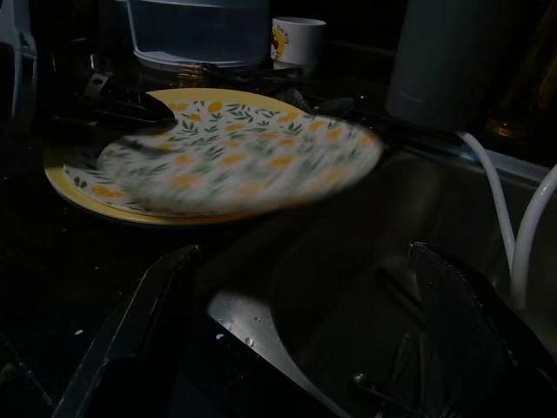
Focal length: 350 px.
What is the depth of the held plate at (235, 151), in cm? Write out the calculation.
Real span ≈ 20.1 cm
Opposite edges: (103, 151), (382, 151)
Span in the image = 382 - 103 = 279 px
Distance from the camera = focal length × real span / span in the image = 350 × 20.1 / 279 = 25.2 cm
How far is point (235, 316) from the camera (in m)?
0.173
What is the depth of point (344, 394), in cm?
33.7
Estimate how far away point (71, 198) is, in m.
0.199
